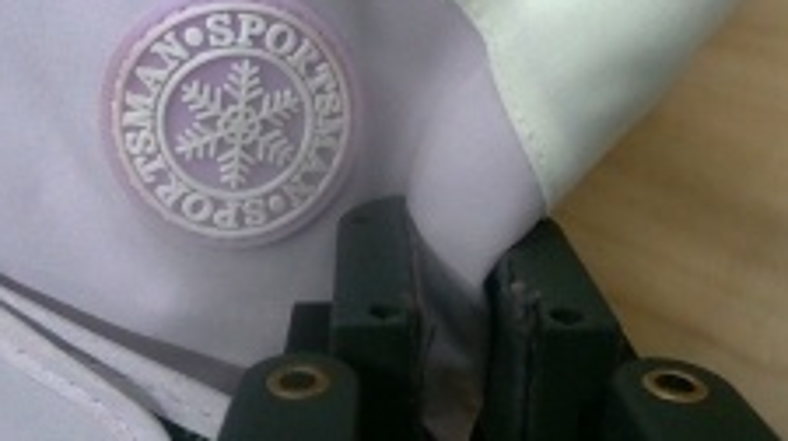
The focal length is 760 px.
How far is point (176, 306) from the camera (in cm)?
9.9
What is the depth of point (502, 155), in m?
0.094
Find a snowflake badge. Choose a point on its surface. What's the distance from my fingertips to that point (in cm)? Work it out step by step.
Where the fingertips would meet: pixel (426, 274), depth ≈ 11.2 cm
Snowflake badge: pixel (229, 124), depth ≈ 9.1 cm
Ahead = object depth - fingertip depth = 9.1 - 11.2 = -2.1 cm
Right of the fingertips ≈ -2.5 cm
Down from the fingertips ≈ -1.9 cm
Total distance = √(ahead² + right² + down²) = √((-2.1)² + (-2.5)² + (-1.9)²) = 3.8 cm
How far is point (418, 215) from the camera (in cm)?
10.2
